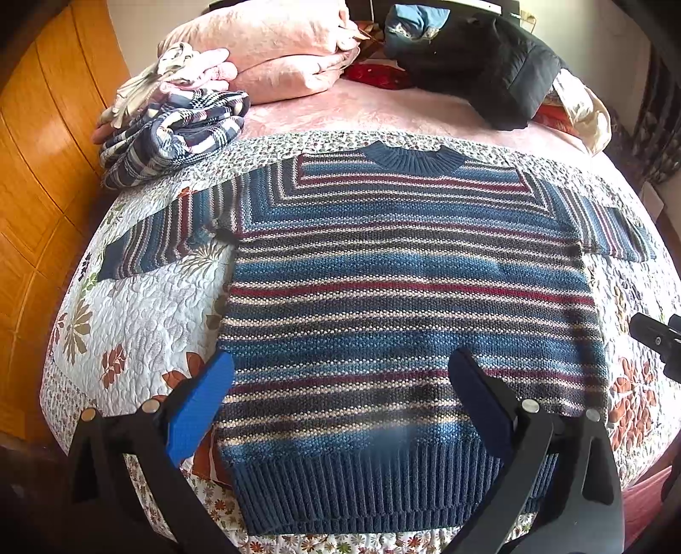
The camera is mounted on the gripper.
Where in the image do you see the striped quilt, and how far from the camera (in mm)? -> I can't tell, because I don't see any striped quilt.
Distance from camera to the floral quilt near (x=141, y=315): does it exceed 700 millimeters? True or false? -> false
